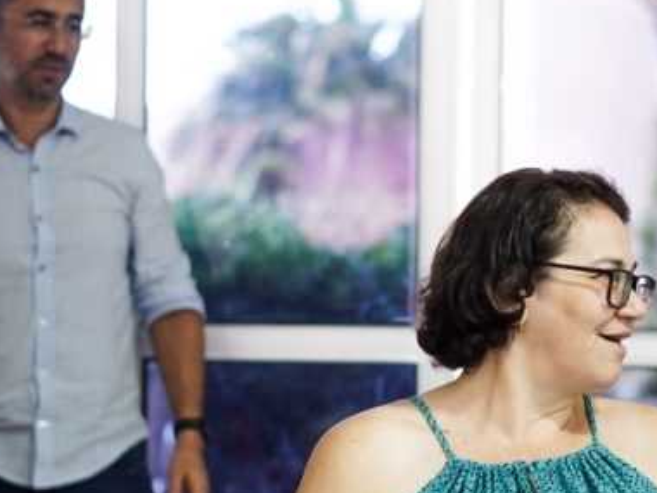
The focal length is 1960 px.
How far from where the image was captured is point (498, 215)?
2566 millimetres

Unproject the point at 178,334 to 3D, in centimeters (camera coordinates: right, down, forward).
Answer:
(-30, 18, 402)

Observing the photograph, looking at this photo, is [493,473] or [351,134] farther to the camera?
[351,134]

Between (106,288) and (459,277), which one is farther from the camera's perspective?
(106,288)

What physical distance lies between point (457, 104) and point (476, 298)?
1.76 m

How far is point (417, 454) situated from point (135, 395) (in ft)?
5.59

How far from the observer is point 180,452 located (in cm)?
399

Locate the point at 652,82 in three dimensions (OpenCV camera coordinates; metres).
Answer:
(0.71, -0.36, 4.28)

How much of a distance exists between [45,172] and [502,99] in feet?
3.28

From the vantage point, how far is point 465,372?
8.39ft

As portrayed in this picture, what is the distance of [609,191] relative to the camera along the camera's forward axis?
261 centimetres

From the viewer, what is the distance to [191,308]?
404 centimetres

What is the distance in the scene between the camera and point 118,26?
428 centimetres

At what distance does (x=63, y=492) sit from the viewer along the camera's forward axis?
3910 mm

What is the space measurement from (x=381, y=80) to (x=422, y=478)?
203 cm

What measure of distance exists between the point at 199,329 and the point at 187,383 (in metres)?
0.11

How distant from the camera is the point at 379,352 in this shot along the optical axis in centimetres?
425

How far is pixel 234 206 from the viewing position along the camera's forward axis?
170 inches

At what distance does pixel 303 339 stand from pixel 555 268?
5.84 ft

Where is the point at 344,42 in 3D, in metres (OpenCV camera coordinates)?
(0.04, -0.44, 4.29)

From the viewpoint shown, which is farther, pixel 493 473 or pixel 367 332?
pixel 367 332
